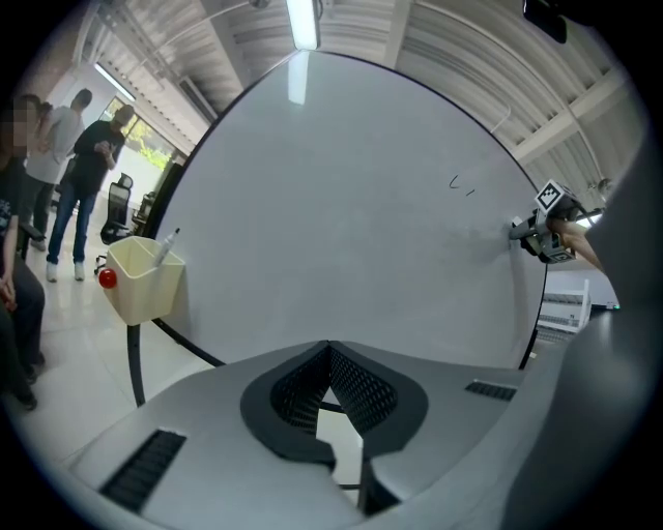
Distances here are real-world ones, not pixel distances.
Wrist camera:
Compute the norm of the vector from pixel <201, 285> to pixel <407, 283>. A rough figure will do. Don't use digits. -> Three hundred sixty-one millimetres.
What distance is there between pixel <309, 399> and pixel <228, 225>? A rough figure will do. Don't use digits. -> Two hundred sixty-nine millimetres.
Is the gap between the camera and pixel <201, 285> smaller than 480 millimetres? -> Yes.
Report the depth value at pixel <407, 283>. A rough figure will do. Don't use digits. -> Two hundred fifty-four millimetres.
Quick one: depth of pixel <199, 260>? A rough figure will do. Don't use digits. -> Two hundred twenty-seven millimetres.
